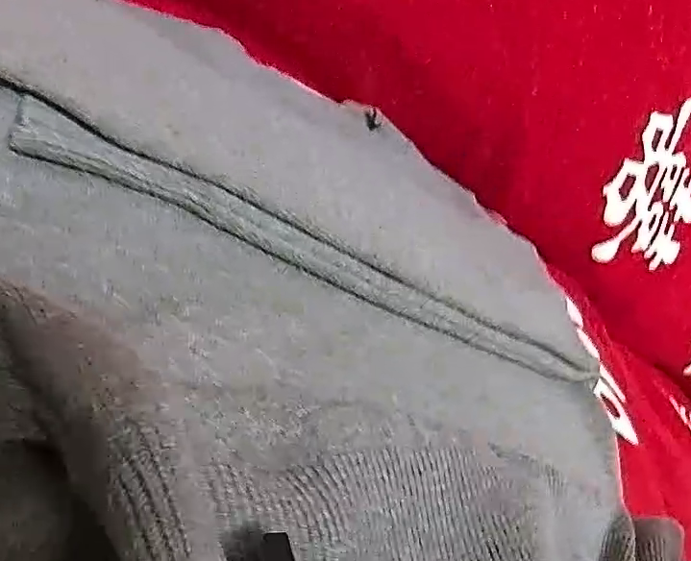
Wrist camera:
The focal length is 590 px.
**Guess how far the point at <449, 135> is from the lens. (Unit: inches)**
Roughly 19.8 inches

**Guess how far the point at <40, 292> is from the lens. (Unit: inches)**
Roughly 5.8 inches

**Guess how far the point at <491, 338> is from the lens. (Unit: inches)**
Roughly 12.1 inches

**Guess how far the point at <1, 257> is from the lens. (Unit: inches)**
Roughly 5.7 inches

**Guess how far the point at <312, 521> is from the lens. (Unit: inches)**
Roughly 5.6 inches

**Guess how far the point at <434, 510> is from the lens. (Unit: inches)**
Roughly 6.7 inches

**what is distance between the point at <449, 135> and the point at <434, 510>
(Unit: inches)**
Roughly 15.4 inches

